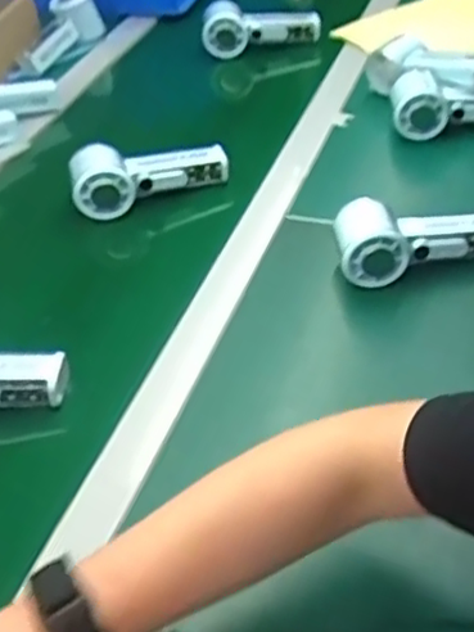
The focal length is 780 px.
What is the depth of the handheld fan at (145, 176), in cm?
77.2
